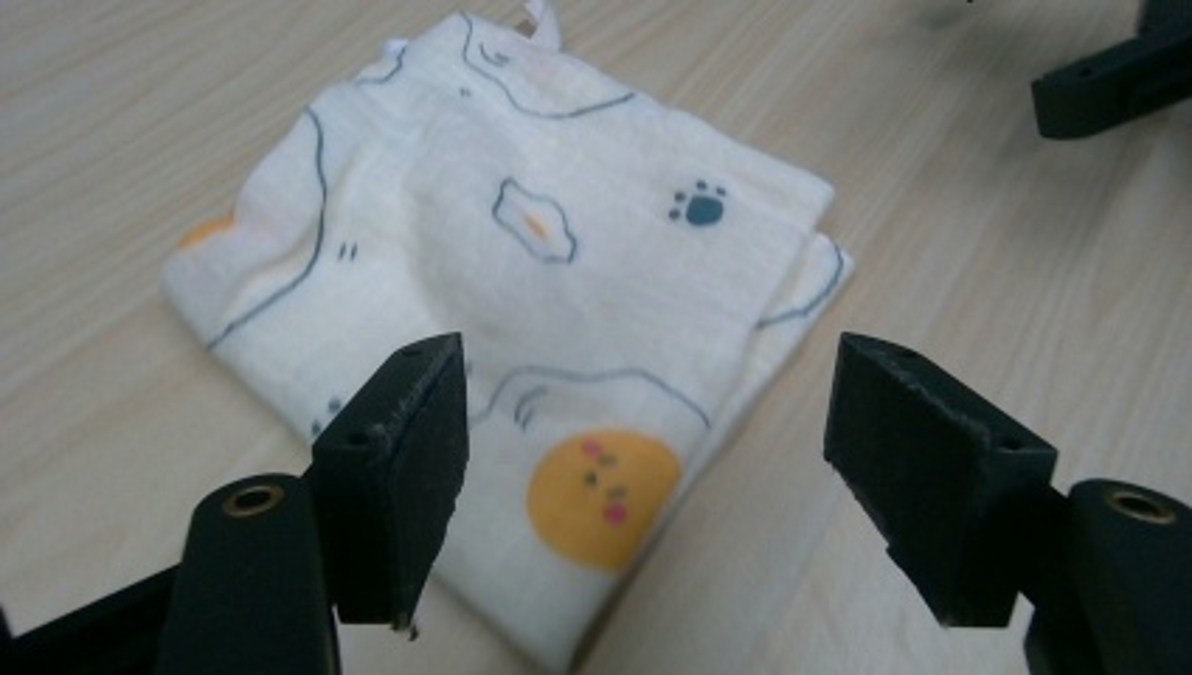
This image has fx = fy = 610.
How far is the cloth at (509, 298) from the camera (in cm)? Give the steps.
Actual size ~ 14.6 cm
Edges: (286, 136), (716, 448)
Size in the image = sqrt((716 - 286)**2 + (448 - 136)**2) = 531 px
Distance from the camera = focal length * actual size / size in the image = 610 * 14.6 / 531 = 16.8 cm
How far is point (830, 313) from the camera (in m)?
0.178
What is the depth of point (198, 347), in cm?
16.5
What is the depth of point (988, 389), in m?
0.167
